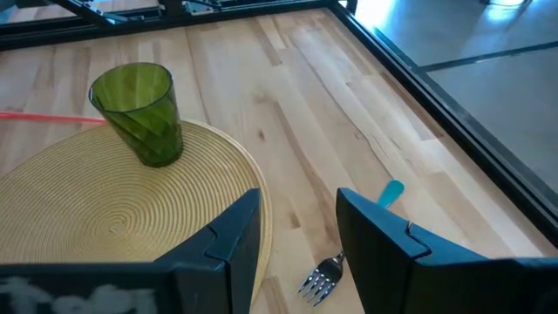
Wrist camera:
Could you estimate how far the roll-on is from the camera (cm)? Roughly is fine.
not in this picture
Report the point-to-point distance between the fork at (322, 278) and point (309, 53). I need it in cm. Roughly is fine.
43
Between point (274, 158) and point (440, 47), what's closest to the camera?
point (274, 158)
